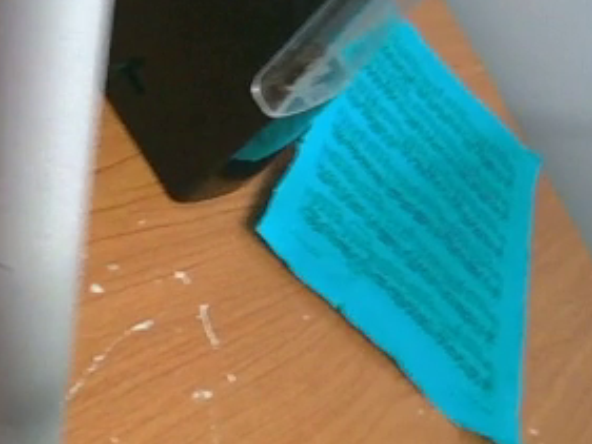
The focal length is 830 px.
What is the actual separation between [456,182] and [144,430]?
33.1cm

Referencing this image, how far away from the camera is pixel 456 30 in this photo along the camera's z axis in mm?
693

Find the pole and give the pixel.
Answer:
(41, 272)

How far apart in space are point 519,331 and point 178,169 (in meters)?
0.283

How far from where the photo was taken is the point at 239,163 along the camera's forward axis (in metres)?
0.370

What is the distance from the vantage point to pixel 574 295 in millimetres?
632

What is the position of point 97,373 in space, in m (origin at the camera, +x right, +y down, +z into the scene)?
(-0.075, 0.057, 0.305)

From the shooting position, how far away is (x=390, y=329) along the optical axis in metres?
0.442

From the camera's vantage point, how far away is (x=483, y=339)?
20.03 inches

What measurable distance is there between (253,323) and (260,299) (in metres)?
0.014

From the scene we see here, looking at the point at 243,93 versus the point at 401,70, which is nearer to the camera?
the point at 243,93

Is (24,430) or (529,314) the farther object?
(529,314)

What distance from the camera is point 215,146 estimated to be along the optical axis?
35.5cm

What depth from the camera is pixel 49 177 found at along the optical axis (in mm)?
90

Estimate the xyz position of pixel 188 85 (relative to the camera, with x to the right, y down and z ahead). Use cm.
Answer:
(-4.6, -5.8, 35.2)

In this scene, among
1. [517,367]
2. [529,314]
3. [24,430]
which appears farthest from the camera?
[529,314]

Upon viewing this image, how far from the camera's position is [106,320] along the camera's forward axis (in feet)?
1.045

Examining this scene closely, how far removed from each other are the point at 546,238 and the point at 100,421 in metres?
0.438
